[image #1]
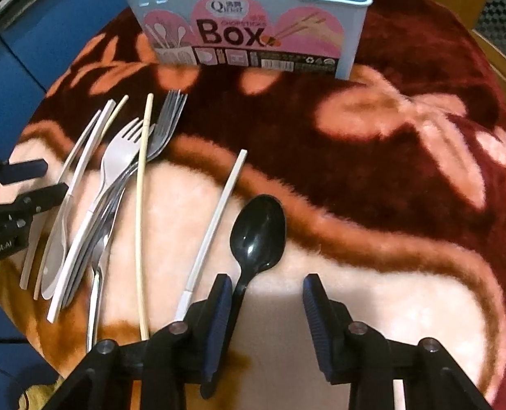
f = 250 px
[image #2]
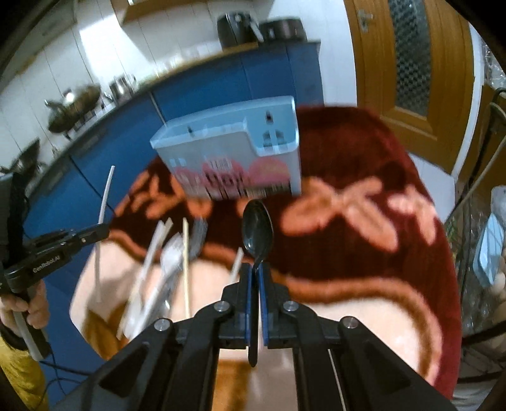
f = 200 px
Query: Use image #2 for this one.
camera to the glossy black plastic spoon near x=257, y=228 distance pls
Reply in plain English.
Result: The distance from the camera to the glossy black plastic spoon near x=257, y=228 is 13 centimeters.
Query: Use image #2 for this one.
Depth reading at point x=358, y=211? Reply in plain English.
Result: The camera sees point x=358, y=211 at a depth of 20 centimeters.
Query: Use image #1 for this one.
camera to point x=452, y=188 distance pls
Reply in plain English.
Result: The camera sees point x=452, y=188 at a depth of 13 centimeters.
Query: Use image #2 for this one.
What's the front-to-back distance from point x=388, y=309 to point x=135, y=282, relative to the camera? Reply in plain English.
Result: Relative to the camera, point x=135, y=282 is deeper than point x=388, y=309 by 9 centimeters.
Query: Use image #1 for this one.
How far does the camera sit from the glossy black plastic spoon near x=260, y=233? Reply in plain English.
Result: The distance between the lens and the glossy black plastic spoon near x=260, y=233 is 12 centimeters.
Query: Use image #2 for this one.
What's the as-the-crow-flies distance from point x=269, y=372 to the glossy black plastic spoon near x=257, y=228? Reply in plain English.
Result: The segment joining point x=269, y=372 and the glossy black plastic spoon near x=257, y=228 has a length of 13 centimeters.
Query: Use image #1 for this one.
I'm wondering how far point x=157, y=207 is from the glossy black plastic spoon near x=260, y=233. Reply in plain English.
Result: The distance of the glossy black plastic spoon near x=260, y=233 from point x=157, y=207 is about 7 centimeters.
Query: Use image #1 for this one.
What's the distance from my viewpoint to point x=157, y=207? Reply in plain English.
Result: The depth at point x=157, y=207 is 15 centimeters.
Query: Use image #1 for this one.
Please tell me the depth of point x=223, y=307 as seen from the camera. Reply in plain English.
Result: Point x=223, y=307 appears at a camera distance of 9 centimeters.
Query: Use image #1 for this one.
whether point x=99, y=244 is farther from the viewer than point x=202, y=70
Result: no
